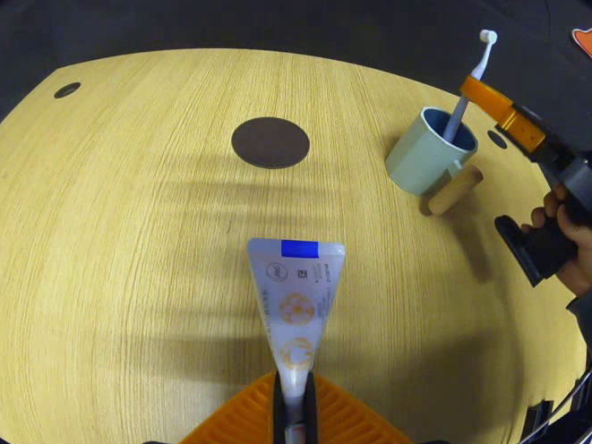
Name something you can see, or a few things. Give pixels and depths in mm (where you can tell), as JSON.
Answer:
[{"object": "wooden desktop", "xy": [96, 266], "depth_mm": 225}, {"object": "pale blue cup", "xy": [433, 151], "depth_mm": 267}, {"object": "white toothbrush", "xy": [457, 117]}, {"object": "white toothpaste tube", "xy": [296, 303], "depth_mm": 120}, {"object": "dark round coaster", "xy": [270, 142], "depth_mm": 328}]

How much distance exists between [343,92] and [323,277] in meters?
0.390

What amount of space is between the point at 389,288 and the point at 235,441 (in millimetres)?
225

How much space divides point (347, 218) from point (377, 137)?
0.518ft

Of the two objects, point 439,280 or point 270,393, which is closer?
point 270,393

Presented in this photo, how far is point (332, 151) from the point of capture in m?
0.336

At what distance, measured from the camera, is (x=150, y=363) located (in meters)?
0.192

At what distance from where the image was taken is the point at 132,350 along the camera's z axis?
19.4 centimetres

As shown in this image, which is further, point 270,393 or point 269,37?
point 269,37

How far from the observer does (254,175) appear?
0.300 metres

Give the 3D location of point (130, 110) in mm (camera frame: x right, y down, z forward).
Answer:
(-231, -188, 331)

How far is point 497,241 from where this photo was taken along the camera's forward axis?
319 mm

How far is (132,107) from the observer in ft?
1.094

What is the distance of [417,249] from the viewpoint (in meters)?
0.289

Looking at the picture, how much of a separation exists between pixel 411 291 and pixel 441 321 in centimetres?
5.1

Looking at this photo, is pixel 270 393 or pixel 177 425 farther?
pixel 177 425

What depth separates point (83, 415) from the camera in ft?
0.488

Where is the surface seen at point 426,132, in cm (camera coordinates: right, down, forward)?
(13.2, -10.7, 25.8)
